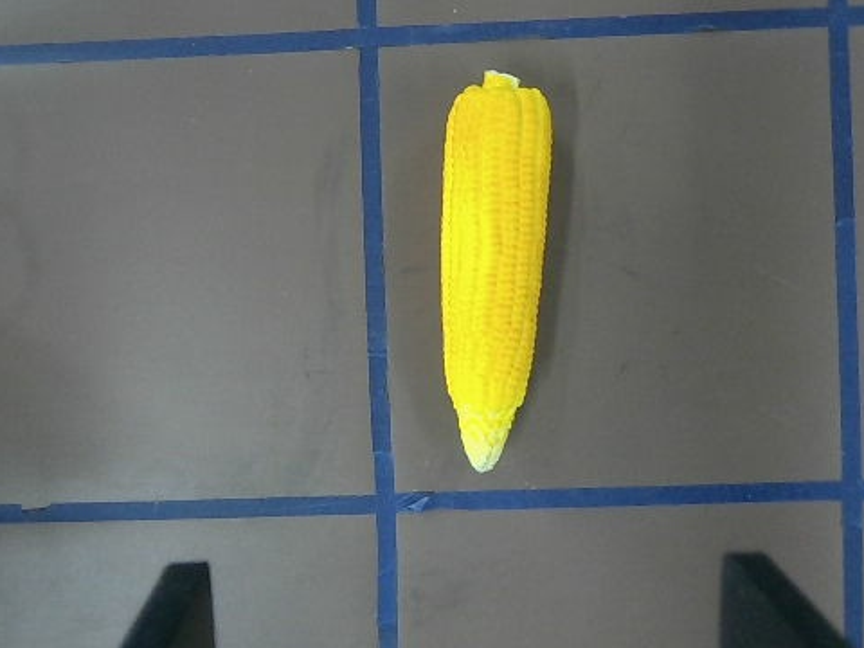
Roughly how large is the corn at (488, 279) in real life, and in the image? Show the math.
Real size: about 18.5 cm
Edges: (475, 468), (503, 75)
Size in the image = sqrt((503 - 475)^2 + (468 - 75)^2) = 394 px
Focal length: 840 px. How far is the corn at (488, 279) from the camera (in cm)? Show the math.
Depth = focal length * real size / size in the image = 840 * 18.5 / 394 = 39.4 cm
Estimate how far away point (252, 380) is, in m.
0.427
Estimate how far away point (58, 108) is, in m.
0.426
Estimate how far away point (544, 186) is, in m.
0.385
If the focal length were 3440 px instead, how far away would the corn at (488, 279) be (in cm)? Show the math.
Depth = focal length * real size / size in the image = 3440 * 18.5 / 394 = 161.5 cm
